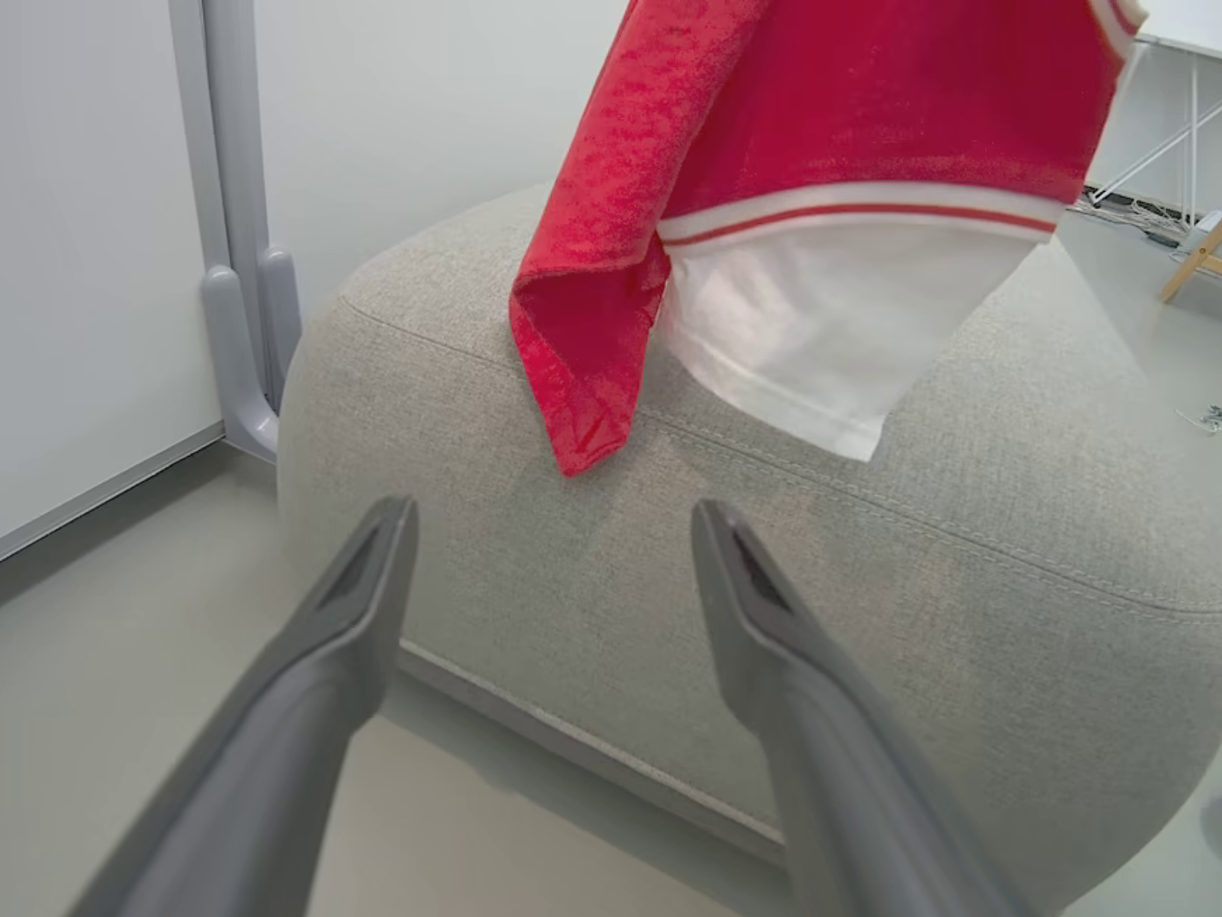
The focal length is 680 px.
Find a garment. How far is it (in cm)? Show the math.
Pixel: (830, 156)
Edges: (536, 236), (1047, 236)
Apparent size = 1047 - 536 = 511 px
Real size ≈ 18.8 cm
Distance from the camera = focal length * real size / apparent size = 680 * 18.8 / 511 = 25.0 cm
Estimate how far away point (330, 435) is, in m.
0.409
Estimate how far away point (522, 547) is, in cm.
37.1
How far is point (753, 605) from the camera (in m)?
0.086
